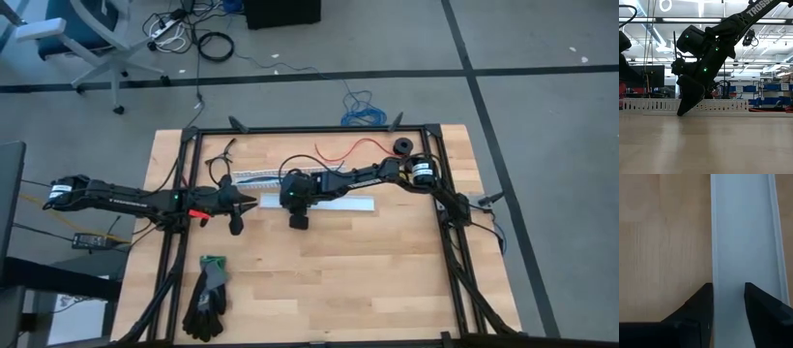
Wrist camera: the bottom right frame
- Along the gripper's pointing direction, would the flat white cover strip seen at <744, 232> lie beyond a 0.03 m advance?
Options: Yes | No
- No
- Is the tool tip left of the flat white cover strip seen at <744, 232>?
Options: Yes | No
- Yes
